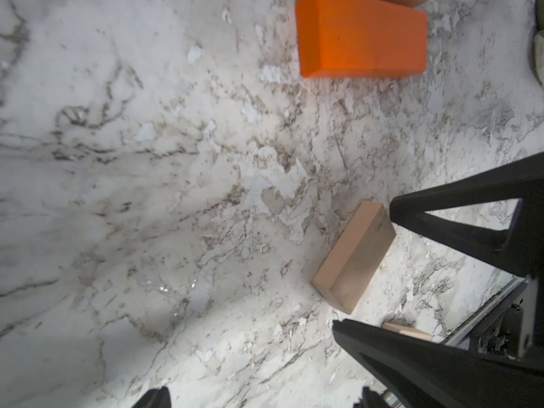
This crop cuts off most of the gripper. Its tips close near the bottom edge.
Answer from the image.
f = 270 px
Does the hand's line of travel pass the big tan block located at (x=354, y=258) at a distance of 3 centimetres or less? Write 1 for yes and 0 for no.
0
